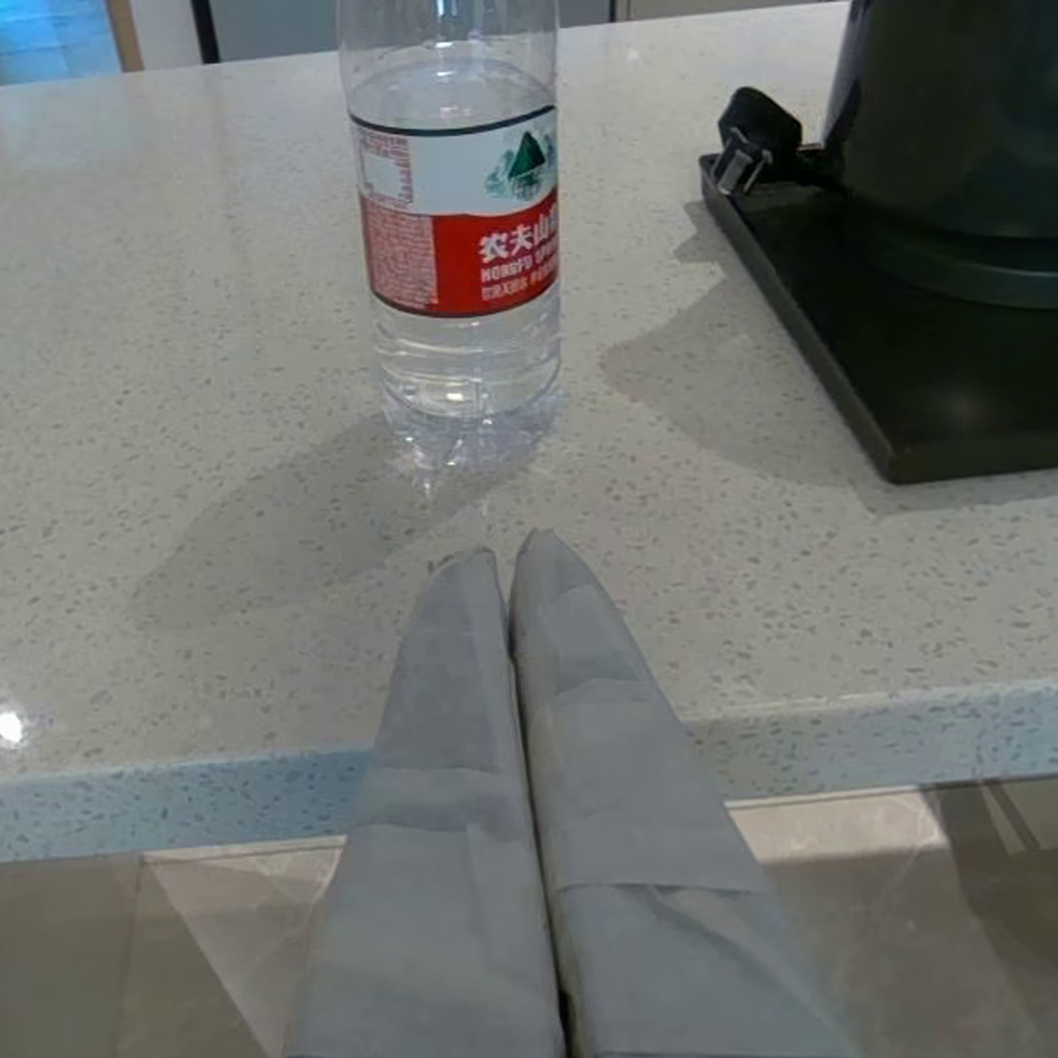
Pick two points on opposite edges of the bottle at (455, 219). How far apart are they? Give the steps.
Real size ≈ 5.7 cm
Opposite edges: (363, 220), (557, 218)
Apparent size = sqrt((557 - 363)^2 + (220 - 218)^2) = 194 px
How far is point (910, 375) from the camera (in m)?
0.400
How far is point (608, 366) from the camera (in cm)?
43.3
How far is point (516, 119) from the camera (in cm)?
30.9
